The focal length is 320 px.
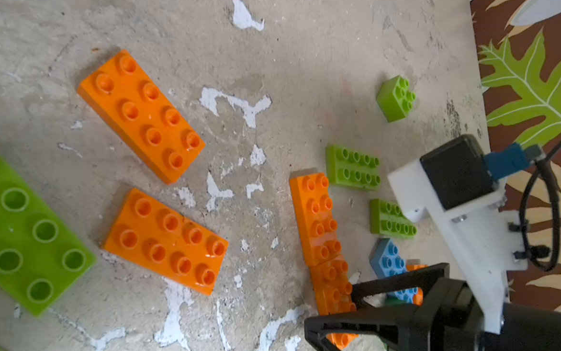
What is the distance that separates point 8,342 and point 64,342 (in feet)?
0.07

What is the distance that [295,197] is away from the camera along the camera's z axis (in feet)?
0.80

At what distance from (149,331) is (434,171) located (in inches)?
6.77

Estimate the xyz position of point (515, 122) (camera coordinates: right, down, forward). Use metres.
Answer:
(0.435, -0.089, 0.648)

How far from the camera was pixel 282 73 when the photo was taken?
262mm

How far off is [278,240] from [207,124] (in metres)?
0.09

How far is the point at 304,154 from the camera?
0.27 metres

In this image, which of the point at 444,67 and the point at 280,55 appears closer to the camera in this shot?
the point at 280,55

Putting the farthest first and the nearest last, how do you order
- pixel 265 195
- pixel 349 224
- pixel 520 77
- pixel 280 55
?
pixel 520 77, pixel 349 224, pixel 280 55, pixel 265 195

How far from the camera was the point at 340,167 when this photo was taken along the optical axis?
0.28 metres

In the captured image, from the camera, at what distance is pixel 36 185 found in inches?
5.36

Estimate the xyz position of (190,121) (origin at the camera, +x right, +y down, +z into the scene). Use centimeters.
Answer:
(-5.6, -3.0, 19.7)

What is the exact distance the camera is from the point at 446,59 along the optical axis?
0.52m

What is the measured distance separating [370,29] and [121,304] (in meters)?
0.35

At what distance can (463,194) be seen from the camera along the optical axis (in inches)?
6.92

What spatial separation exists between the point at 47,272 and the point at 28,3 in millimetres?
118

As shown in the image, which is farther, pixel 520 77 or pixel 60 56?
pixel 520 77

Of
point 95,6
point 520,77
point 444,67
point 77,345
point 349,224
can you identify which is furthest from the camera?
point 520,77

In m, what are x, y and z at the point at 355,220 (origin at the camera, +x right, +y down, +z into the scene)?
(0.068, 0.040, 0.301)

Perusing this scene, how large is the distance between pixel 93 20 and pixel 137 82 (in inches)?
1.48

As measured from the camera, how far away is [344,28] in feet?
1.11

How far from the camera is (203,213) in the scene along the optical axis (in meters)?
0.19

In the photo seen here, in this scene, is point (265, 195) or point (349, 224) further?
point (349, 224)
